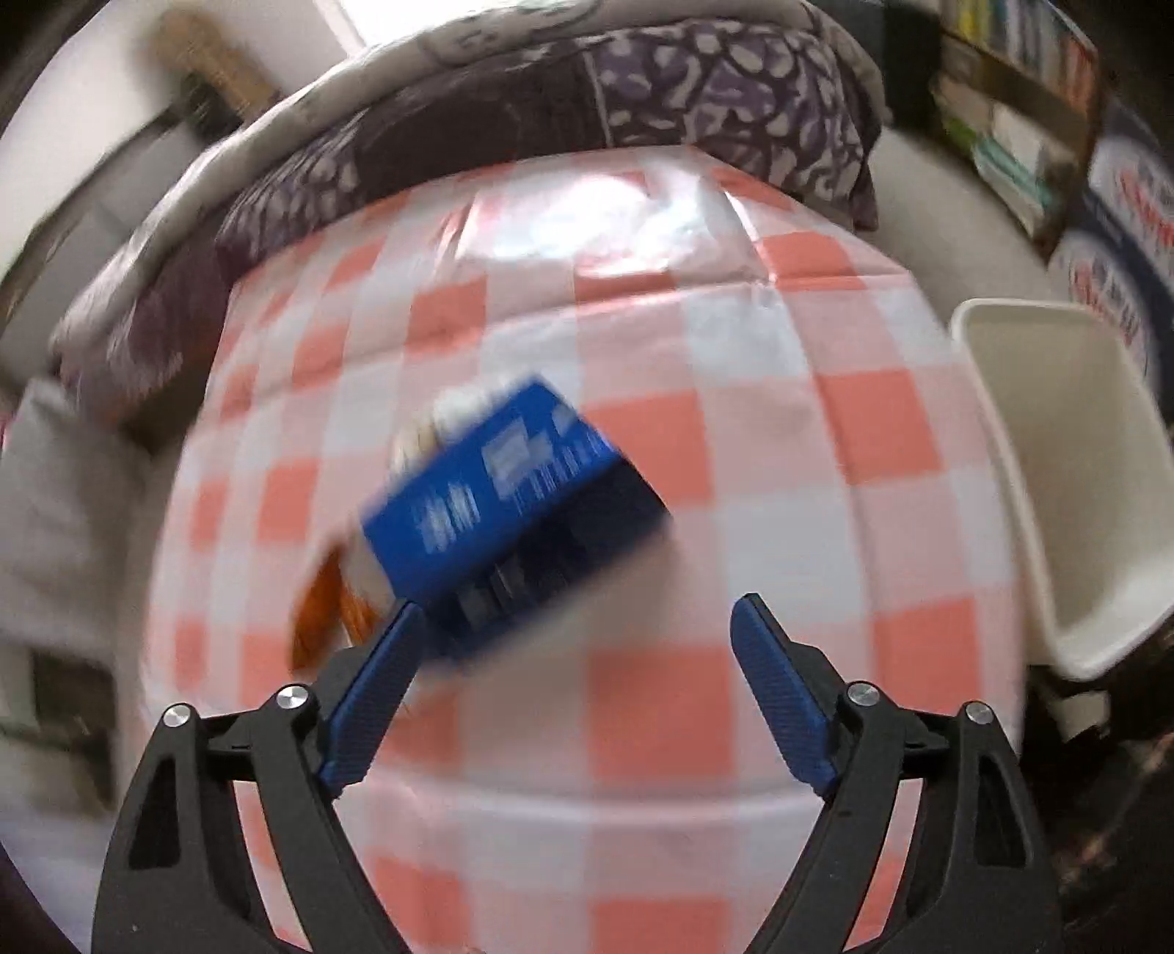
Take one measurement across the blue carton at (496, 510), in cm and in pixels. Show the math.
Real span ≈ 7.5 cm
Endpoints: (448, 446), (559, 592)
Apparent span = √((559 − 448)² + (592 − 446)²) = 183 px
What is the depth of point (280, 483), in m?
0.256
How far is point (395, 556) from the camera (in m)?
0.173
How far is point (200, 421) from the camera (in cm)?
33.1
